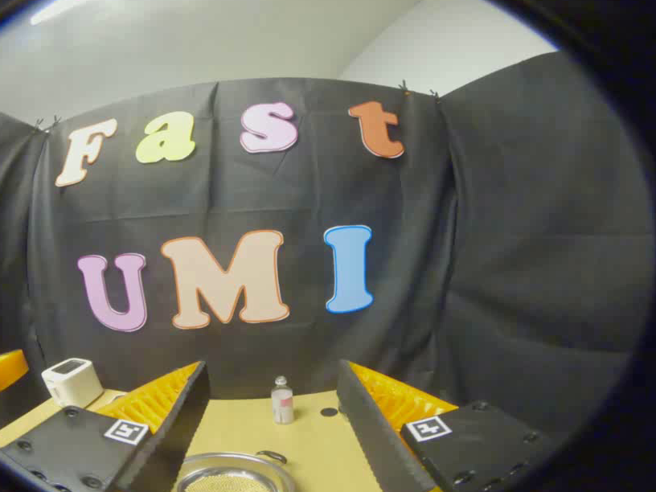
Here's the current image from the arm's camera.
Give an estimate of the distance between the small bottle located at [282, 400] and the spot at [61, 293]. [inches] Just the number.

34.3

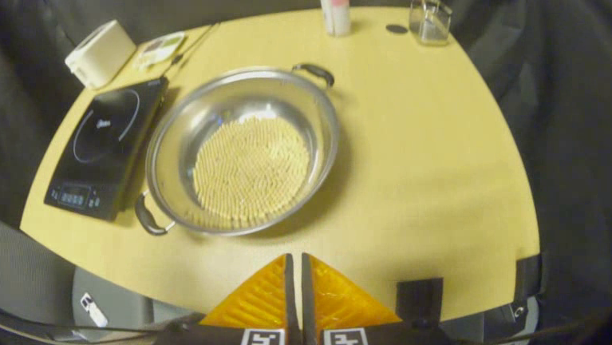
Give an estimate of the distance between the toaster located at [99, 53] and the round wooden tabletop located at [418, 178]. [inches] Just the number.

35.3

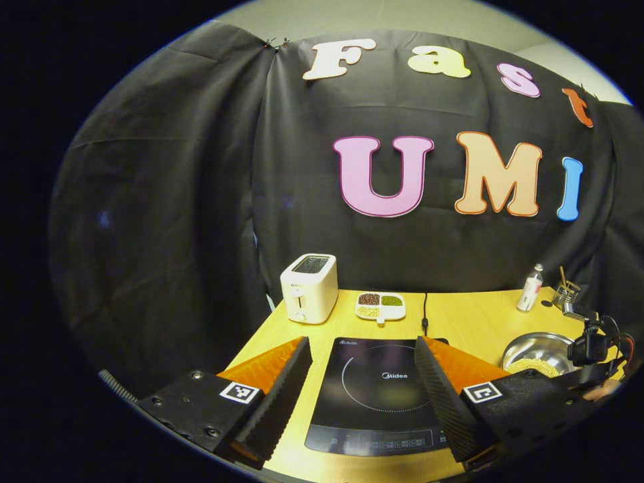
Give an estimate of the distance between the spot at [418, 186] and the spot at [522, 318]. [inches] Just the number.

23.3

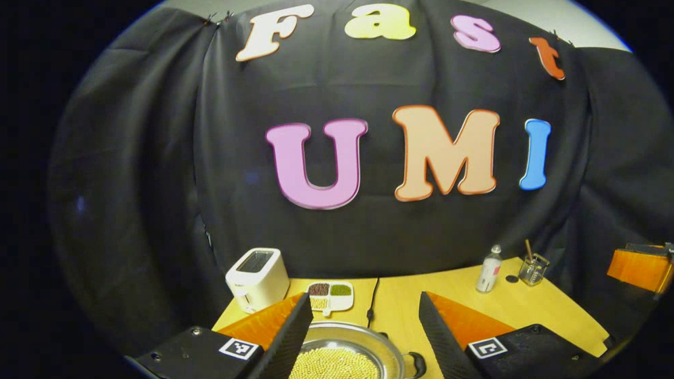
Give an estimate of the distance between the white divided dish located at [330, 295] and the small bottle located at [490, 269]. [inches] Just the number.

19.5

